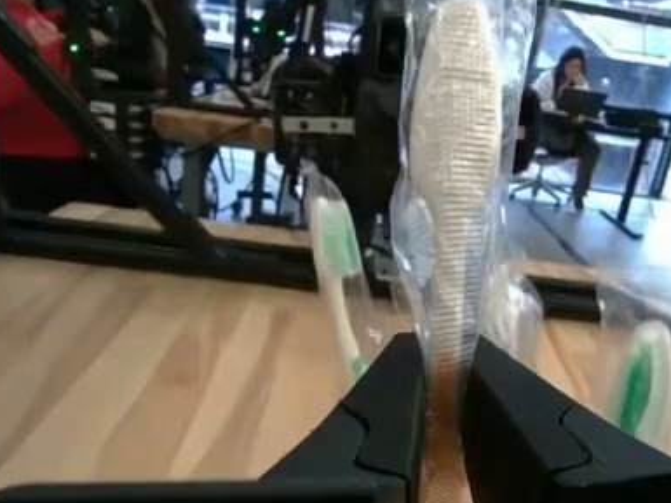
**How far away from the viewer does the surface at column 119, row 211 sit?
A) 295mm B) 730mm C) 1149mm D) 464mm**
B)

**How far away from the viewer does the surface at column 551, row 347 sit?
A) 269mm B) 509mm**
B)

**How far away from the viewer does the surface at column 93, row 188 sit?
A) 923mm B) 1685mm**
B)

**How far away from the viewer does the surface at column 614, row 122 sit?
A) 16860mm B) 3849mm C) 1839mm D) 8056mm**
B)

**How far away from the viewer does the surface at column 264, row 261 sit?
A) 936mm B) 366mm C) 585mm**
C)

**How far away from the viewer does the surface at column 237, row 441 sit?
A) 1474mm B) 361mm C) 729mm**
B)

